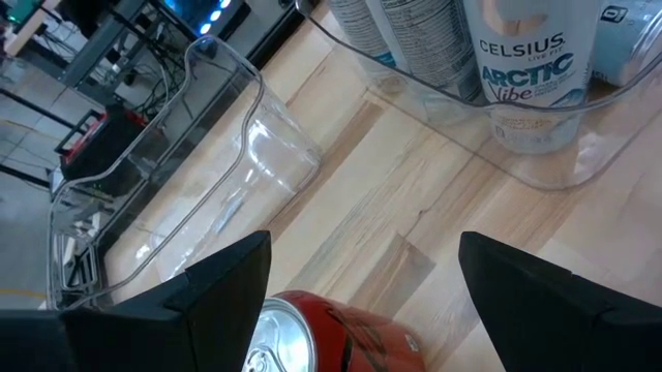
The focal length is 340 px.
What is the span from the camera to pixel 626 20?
0.185 metres

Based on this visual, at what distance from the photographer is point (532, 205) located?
0.226 meters

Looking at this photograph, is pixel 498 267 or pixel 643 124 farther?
pixel 643 124

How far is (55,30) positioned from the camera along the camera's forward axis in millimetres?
2631

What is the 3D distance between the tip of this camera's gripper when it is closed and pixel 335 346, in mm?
55

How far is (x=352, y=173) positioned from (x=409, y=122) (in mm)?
69

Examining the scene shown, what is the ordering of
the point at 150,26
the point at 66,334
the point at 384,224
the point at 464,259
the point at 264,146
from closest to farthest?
the point at 66,334, the point at 464,259, the point at 384,224, the point at 264,146, the point at 150,26

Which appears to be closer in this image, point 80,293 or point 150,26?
point 80,293

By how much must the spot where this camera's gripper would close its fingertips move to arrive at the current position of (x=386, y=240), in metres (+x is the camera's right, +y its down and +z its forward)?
(0.032, 0.022, 0.160)

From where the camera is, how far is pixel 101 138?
216.6 cm

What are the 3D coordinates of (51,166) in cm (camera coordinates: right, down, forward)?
(-259.9, -20.6, 304.3)

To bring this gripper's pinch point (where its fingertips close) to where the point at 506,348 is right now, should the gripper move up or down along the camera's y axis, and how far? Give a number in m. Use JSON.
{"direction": "down", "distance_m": 0.020}

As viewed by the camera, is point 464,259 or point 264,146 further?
point 264,146

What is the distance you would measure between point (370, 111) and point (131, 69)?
3113 mm

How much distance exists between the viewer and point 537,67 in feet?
0.481

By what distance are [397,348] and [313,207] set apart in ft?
0.532

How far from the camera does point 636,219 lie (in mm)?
195

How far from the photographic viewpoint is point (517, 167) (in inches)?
9.49

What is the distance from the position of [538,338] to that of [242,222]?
32.3 centimetres

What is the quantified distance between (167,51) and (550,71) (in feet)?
9.724

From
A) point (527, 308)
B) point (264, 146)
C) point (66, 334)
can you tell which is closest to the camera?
point (66, 334)

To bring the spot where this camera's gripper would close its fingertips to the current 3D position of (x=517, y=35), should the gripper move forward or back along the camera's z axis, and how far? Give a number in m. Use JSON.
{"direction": "forward", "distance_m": 0.025}

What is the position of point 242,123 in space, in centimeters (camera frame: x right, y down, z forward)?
(-12.0, -8.6, 43.9)

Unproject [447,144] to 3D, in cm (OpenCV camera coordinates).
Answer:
(9.4, -3.7, 27.7)

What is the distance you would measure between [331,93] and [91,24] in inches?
117.88

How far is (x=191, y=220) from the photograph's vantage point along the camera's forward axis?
407 mm

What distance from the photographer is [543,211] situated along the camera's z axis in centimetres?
22.1
